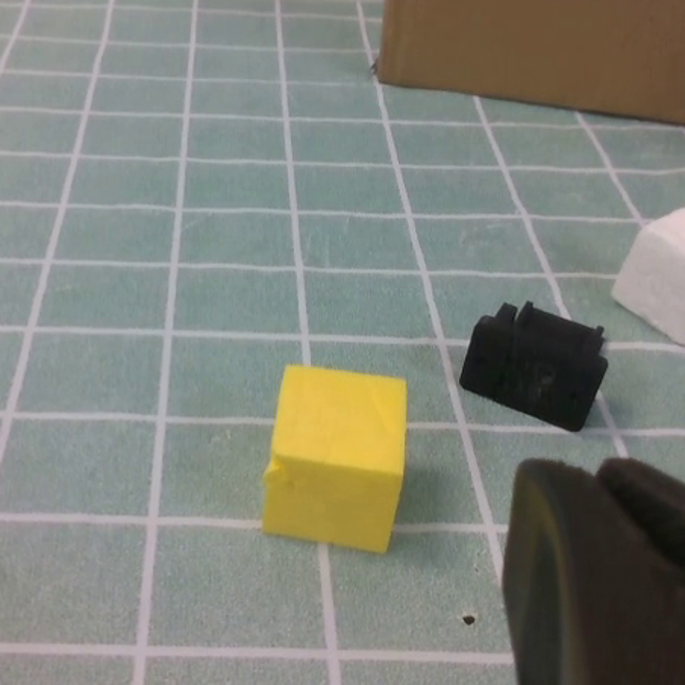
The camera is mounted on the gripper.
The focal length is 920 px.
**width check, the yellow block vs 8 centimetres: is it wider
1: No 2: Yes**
1

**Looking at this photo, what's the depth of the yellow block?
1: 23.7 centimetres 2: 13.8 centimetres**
1

